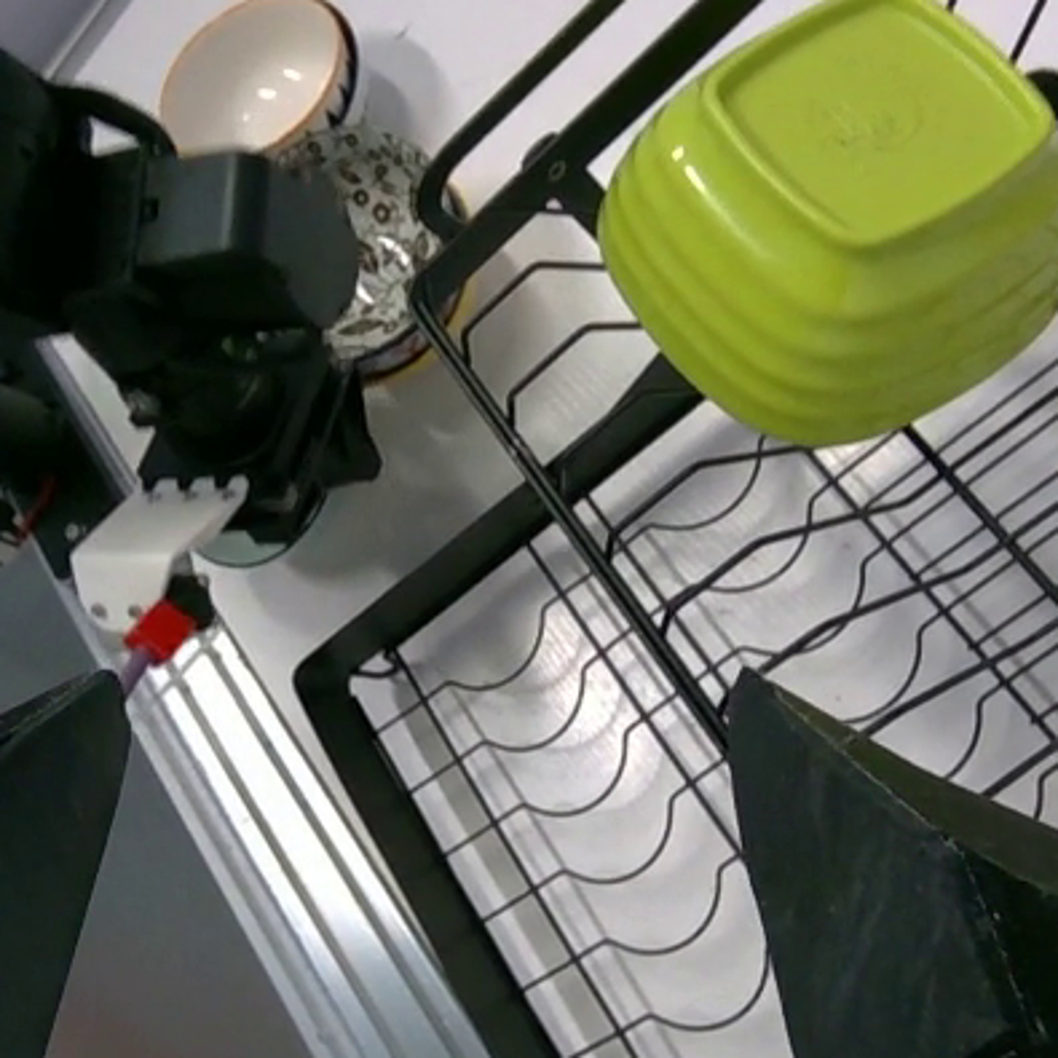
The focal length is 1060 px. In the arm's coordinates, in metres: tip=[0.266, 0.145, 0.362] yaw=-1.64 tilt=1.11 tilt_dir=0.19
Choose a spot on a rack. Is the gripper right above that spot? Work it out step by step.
Rack: pixel (1032, 587)
Where the gripper would land: (828, 732)
Offset right in the picture ≈ 0.081 m
Offset up in the picture ≈ 0.056 m
Picture right, in the arm's axes = (cos(yaw), sin(yaw)) = (cos(-1.64), sin(-1.64)) = (-0.069, -0.998)
Picture up, in the arm's axes = (-sin(yaw), cos(yaw)) = (0.998, -0.069)
Move = offset right * picture right + offset up * picture up = 0.081 * (-0.069, -0.998) + 0.056 * (0.998, -0.069) = (0.050, -0.085) m
Target = tip + move = (0.266, 0.145) + (0.050, -0.085) = (0.316, 0.060) m
Length of the move = sqrt(0.050^2 + (-0.085)^2) = 0.099 m
Lined up (within 0.02 m)? 0.099 >= 0.02, so no
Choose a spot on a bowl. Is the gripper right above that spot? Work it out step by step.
Bowl: pixel (842, 226)
Where the gripper would land: (828, 732)
Offset right in the picture ≈ 0.050 m
Offset up in the picture ≈ 0.098 m
Picture right, in the arm's axes = (cos(yaw), sin(yaw)) = (cos(-1.64), sin(-1.64)) = (-0.069, -0.998)
Picture up, in the arm's axes = (-sin(yaw), cos(yaw)) = (0.998, -0.069)
Move = offset right * picture right + offset up * picture up = 0.050 * (-0.069, -0.998) + 0.098 * (0.998, -0.069) = (0.094, -0.057) m
Target = tip + move = (0.266, 0.145) + (0.094, -0.057) = (0.360, 0.088) m
Length of the move = sqrt(0.094^2 + (-0.057)^2) = 0.110 m
Lined up (within 0.02 m)? 0.110 >= 0.02, so no
